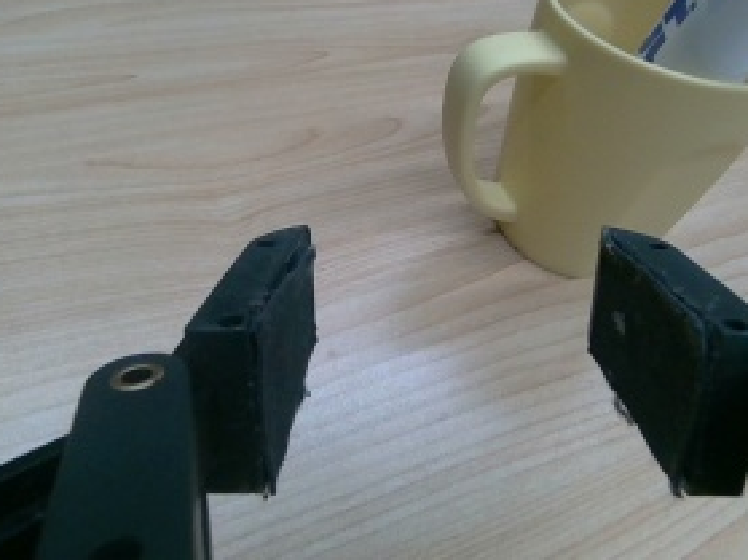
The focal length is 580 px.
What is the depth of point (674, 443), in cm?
7.8
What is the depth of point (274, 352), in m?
0.079
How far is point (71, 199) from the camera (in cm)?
22.8
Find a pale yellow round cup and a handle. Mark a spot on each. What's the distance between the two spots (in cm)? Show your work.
Pale yellow round cup: at (631, 132), depth ≈ 17.6 cm
Handle: at (500, 57), depth ≈ 17.4 cm
Difference across the image ≈ 4.6 cm
Depth difference = 17.6 − 17.4 = 0.2 cm
Distance = √(difference across the image² + depth difference²) = √(4.6² + 0.2²) = 4.6 cm
